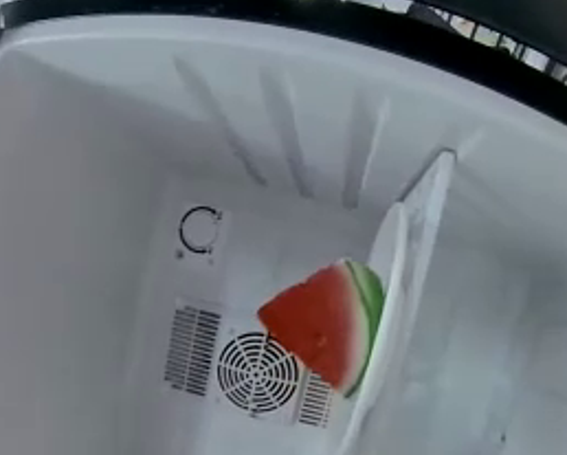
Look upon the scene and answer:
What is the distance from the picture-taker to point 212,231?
1.125ft

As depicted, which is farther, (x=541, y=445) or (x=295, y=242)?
(x=295, y=242)

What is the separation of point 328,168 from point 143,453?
1.171ft

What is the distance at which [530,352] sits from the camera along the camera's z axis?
0.787 feet

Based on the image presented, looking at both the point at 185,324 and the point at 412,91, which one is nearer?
the point at 412,91

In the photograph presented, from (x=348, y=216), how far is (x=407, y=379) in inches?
6.78

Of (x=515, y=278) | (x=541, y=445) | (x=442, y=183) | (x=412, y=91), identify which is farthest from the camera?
(x=515, y=278)

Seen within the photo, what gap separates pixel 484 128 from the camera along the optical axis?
125mm

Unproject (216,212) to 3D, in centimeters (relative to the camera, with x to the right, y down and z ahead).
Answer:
(-6.6, -1.6, 34.5)

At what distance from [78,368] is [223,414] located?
0.15 meters

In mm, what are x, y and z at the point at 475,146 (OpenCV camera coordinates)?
(83, -41, 138)

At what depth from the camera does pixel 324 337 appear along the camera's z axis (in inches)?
6.53

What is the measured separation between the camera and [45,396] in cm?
21.8

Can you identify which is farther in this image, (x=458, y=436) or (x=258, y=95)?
(x=458, y=436)

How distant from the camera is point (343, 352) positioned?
163 mm

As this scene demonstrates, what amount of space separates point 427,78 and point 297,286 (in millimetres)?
108

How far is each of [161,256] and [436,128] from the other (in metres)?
0.29

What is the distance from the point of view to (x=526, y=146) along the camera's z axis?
0.397 ft

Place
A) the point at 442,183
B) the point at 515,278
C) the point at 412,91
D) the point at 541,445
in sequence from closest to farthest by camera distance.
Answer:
the point at 412,91, the point at 442,183, the point at 541,445, the point at 515,278

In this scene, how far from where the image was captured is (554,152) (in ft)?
0.38

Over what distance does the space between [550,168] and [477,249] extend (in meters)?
0.18

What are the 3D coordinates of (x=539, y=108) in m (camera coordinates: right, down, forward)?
(0.096, -0.054, 0.112)

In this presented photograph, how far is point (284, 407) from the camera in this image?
0.30 metres
